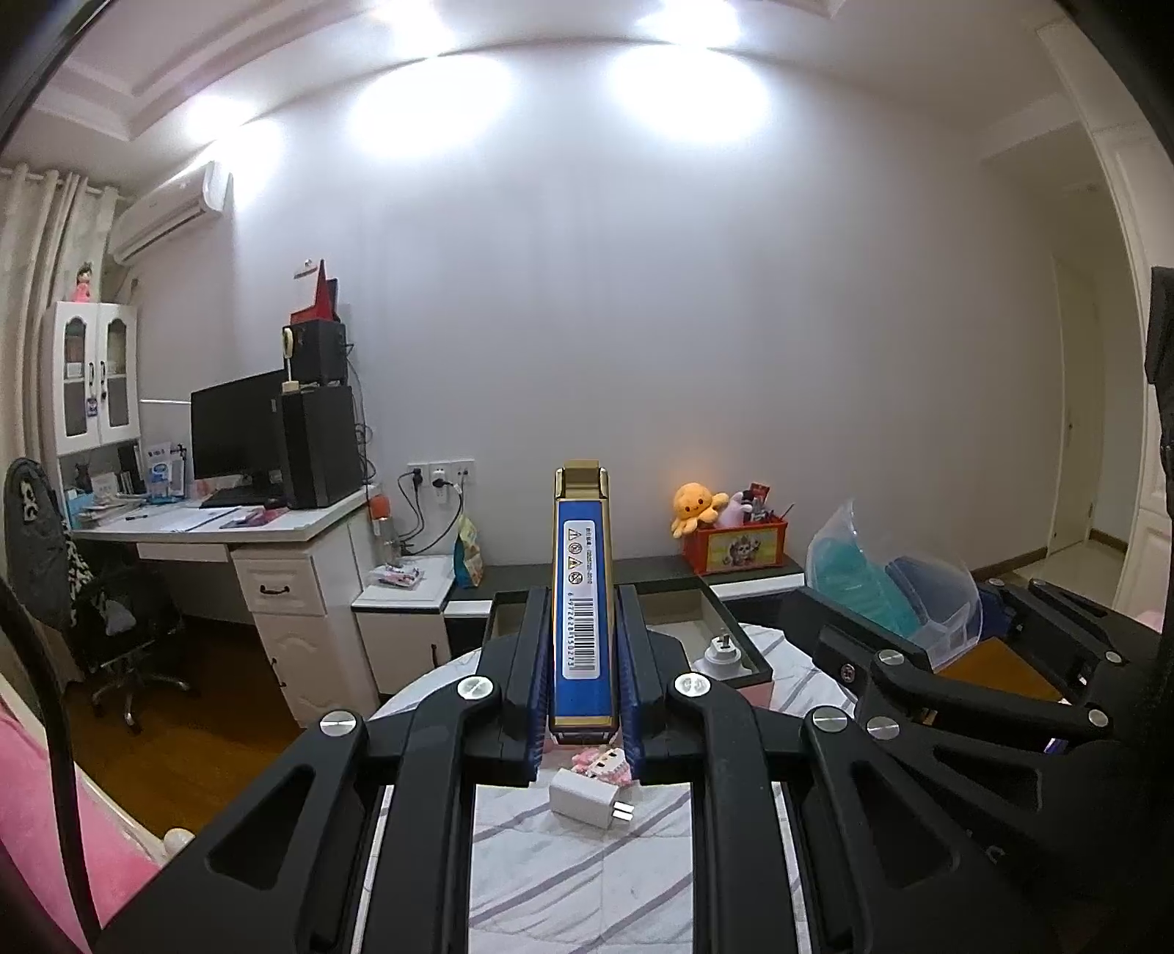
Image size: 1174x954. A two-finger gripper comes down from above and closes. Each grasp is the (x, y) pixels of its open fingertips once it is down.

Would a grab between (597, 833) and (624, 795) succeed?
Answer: Yes

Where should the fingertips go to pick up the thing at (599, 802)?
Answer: [[560, 831], [601, 777]]

